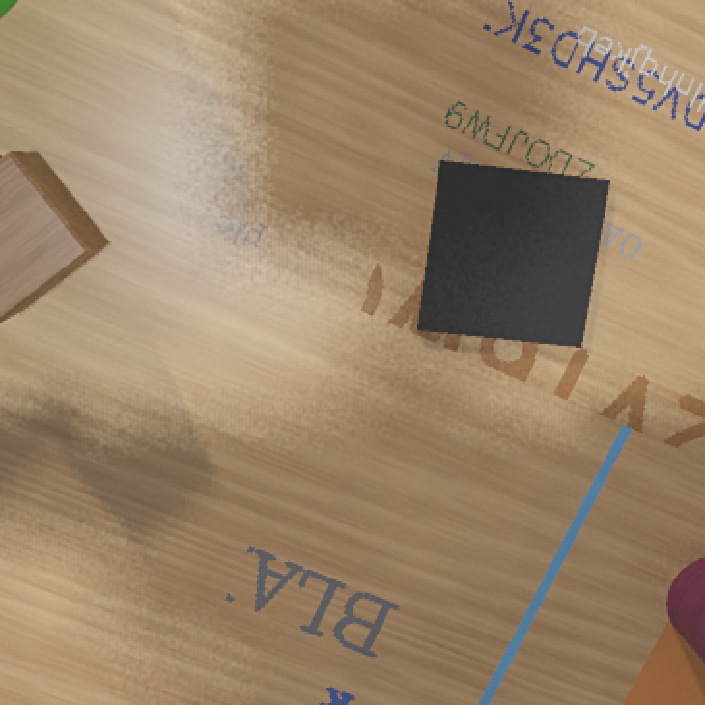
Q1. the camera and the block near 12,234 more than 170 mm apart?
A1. yes

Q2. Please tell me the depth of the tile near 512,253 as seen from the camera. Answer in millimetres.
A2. approximately 299 mm

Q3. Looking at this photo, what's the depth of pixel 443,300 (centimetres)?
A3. approximately 30.0 cm

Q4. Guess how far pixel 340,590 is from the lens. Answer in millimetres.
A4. approximately 318 mm

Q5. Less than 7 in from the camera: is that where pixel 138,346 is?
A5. no

